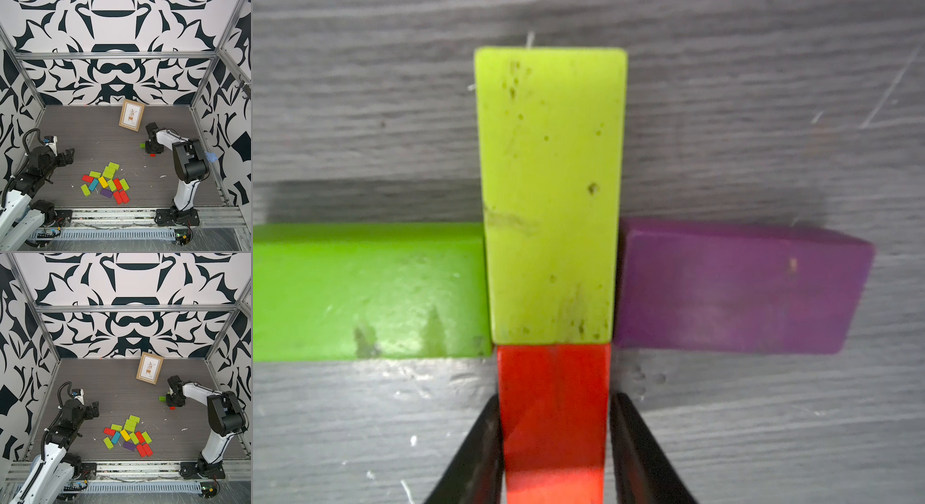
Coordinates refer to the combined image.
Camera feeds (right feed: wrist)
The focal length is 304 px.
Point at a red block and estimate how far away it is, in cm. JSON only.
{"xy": [551, 436], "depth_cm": 7.8}
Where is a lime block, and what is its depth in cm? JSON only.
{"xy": [550, 187], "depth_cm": 6.1}
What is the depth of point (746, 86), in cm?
6.9
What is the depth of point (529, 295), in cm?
6.7
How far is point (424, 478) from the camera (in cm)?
10.0
